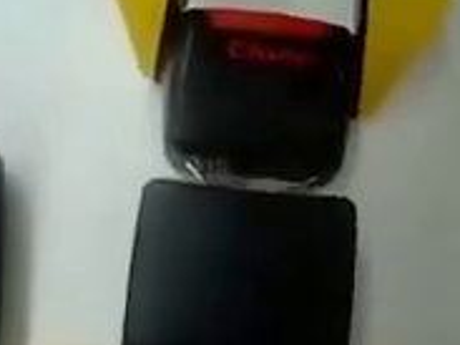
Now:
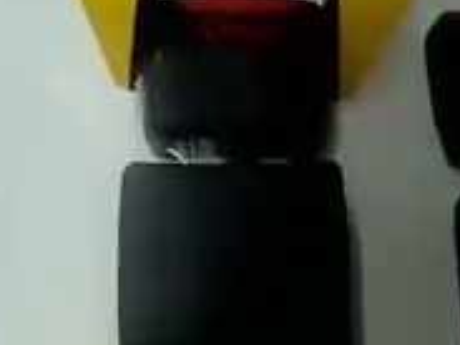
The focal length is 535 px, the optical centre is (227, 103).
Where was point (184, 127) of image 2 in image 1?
moved
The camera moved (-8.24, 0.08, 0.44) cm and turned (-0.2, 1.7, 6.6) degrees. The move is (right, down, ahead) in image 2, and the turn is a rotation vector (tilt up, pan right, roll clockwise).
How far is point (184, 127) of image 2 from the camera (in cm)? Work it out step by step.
In image 1: it moved, so can't triangulate
Depth: about 13.5 cm
